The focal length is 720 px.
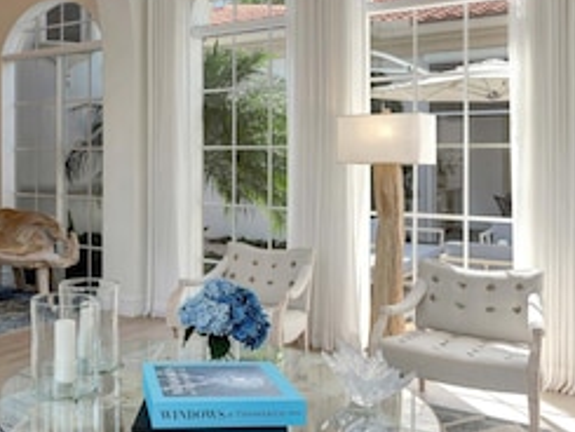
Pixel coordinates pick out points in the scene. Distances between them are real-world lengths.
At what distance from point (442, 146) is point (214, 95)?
1.76 m

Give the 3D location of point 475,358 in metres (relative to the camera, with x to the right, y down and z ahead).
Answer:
(0.78, 0.61, 3.47)

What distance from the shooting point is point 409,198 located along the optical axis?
5.20 metres

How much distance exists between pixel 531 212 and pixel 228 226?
7.20 feet

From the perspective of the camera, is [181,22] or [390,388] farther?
[181,22]

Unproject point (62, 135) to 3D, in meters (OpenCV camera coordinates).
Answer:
(-2.13, -0.77, 6.49)

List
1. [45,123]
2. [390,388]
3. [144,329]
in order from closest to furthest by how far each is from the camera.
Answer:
[390,388] → [144,329] → [45,123]

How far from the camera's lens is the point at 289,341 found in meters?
4.42

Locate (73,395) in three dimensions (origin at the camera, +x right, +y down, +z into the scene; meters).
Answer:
(-0.69, 0.58, 2.27)

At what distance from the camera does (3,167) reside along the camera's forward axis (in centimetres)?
676

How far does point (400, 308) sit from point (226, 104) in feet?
8.02

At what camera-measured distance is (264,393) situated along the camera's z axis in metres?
1.97

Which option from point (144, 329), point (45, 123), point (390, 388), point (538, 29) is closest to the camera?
point (390, 388)

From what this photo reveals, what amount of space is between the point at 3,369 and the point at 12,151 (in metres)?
3.26

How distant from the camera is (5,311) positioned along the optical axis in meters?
5.56

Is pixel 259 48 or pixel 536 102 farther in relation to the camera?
pixel 259 48

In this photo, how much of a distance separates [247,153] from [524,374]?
9.17ft

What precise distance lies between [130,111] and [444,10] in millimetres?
2397

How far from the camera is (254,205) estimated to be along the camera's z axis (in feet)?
18.4

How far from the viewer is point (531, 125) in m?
4.51

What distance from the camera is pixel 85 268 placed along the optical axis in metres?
6.51

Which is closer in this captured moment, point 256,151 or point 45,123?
point 256,151

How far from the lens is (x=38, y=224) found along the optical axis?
19.2 feet
